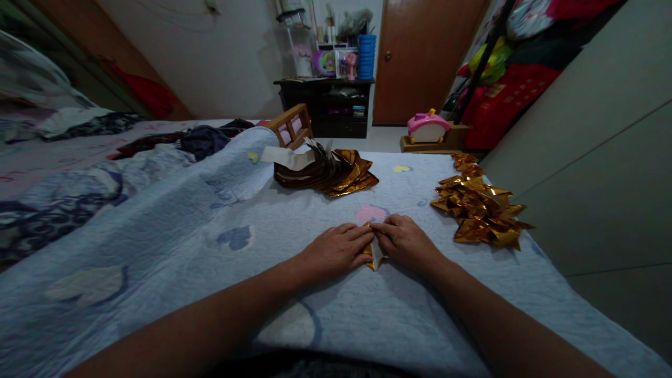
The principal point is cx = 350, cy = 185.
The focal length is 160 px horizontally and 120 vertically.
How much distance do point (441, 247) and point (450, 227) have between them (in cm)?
6.0

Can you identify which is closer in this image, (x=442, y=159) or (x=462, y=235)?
(x=462, y=235)

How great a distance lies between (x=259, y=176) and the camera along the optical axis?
570mm

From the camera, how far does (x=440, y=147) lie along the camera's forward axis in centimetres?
110.7

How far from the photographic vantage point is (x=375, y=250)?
0.967 feet

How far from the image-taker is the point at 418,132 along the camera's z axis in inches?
39.94

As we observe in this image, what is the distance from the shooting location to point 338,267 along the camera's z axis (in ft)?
0.787

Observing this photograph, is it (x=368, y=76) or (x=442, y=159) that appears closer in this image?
(x=442, y=159)

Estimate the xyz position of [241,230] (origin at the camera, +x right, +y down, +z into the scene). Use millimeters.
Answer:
(-226, 123, 339)

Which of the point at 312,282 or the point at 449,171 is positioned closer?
the point at 312,282

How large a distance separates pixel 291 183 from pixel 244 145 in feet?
0.818

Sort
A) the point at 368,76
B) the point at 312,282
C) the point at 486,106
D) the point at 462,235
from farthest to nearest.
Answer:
the point at 368,76 > the point at 486,106 > the point at 462,235 > the point at 312,282

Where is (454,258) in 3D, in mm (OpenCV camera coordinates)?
(187, 170, 291)

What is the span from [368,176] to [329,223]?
0.197 metres

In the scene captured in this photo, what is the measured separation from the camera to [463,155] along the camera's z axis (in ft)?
1.815

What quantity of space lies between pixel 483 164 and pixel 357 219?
1.076 metres

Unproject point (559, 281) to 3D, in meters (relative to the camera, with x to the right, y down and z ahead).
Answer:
(0.335, 0.203, 0.259)

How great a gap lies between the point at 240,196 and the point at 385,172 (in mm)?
440

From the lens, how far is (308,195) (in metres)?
0.431

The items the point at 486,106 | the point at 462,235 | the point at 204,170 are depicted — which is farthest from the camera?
the point at 486,106

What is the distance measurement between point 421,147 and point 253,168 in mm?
1026

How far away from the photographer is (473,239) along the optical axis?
0.297 meters

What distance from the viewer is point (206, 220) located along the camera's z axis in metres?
0.382
